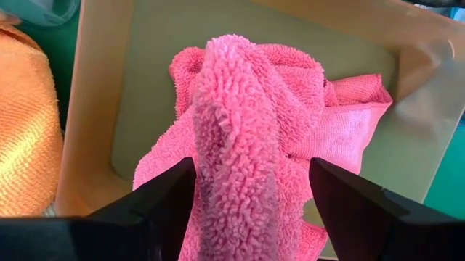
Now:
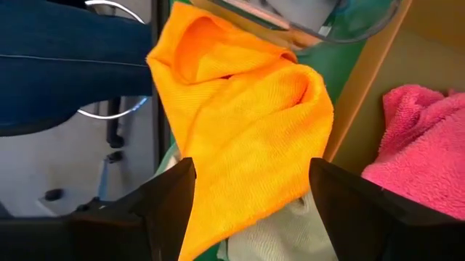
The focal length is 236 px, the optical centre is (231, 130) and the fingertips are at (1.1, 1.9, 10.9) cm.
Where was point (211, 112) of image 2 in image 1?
out of view
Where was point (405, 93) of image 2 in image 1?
[178, 59]
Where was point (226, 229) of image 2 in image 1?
out of view
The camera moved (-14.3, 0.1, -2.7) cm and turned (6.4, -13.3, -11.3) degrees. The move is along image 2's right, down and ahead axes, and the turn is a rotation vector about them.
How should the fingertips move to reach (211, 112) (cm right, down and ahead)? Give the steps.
In image 1: out of view, so can't triangulate
Depth ≈ 20.6 cm
Right of the camera = (x - centre x) × depth / focal length = (211 - 231) × 20.6 / 236 = -1.7 cm
Down from the camera = (y - centre y) × depth / focal length = (112 - 130) × 20.6 / 236 = -1.6 cm
Offset = (right, down, depth) - fingertips = (-1.7, -1.6, 20.6) - (1.1, 1.9, 10.9) = (-2.8, -3.5, 9.7) cm
Between the fingers? no
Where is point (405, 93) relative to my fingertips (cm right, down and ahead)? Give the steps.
In image 1: (178, 59)
Lens distortion: small
Corrected for the turn = (178, 59) rotated by (-6.4, 13.3, 11.3) degrees = (246, 85)
Shift in x = 246 - 405 = -159 px
Pixels from centre = 246 - 231 = 15 px
Depth = (focal length × move right - pixels from centre × move ahead) / shift = (236 × (-14.3) - 15 × (-2.7)) / (-159) = (-3374.8 - (-40.5)) / (-159) = -3334.3 / (-159) = 21.0 cm
Right of the camera ≈ 15.7 cm
Down from the camera ≈ -3.3 cm
Offset = (right, down, depth) - fingertips = (15.7, -3.3, 21.0) - (1.1, 1.9, 10.9) = (14.6, -5.2, 10.1) cm
Between the fingers? no
